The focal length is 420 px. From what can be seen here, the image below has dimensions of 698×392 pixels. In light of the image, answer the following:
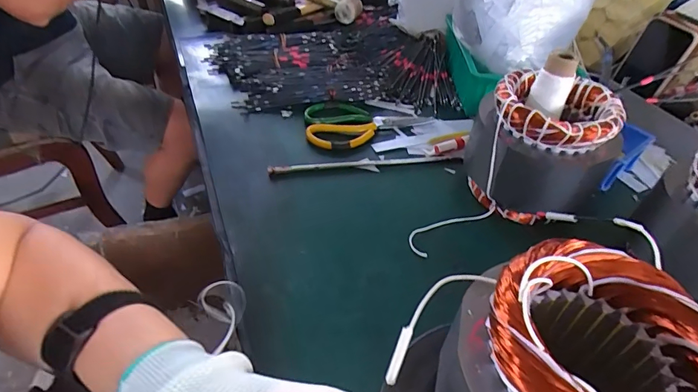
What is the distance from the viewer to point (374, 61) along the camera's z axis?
0.73 metres

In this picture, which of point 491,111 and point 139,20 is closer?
point 491,111

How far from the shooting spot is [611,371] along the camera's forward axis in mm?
284

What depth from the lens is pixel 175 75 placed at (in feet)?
4.16

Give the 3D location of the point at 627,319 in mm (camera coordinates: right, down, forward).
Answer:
(179, 80, 270)

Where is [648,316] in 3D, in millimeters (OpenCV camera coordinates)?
(185, 75, 260)

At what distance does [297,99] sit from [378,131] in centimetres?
13.7

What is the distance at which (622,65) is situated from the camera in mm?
660

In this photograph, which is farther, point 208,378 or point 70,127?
point 70,127

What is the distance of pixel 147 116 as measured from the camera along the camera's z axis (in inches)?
39.74

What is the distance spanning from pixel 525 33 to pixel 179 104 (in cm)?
77.0

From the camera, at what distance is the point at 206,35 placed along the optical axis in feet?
2.66

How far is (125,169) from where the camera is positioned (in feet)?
5.62

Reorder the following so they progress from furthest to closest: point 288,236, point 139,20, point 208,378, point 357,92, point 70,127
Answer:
point 139,20, point 70,127, point 357,92, point 288,236, point 208,378

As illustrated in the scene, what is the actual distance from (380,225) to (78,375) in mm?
312

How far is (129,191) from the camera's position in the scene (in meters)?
1.52

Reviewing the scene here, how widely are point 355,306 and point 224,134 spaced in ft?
1.05

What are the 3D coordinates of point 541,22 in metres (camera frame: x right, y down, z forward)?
(0.286, -0.259, 0.625)

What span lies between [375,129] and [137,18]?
0.97 meters

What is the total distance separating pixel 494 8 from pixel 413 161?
10.09 inches

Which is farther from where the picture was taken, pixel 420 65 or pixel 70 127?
pixel 70 127

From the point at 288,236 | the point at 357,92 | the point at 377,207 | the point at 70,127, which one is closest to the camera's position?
the point at 288,236

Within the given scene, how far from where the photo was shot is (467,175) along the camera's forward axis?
54.5 centimetres
